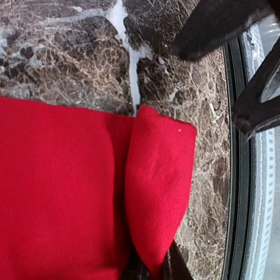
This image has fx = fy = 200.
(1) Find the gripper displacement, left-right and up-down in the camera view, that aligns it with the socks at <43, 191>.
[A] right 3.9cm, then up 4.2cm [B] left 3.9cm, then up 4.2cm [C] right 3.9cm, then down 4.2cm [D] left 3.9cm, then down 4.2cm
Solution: [B] left 3.9cm, then up 4.2cm
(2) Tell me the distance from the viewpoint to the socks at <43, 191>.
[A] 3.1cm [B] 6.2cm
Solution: [B] 6.2cm
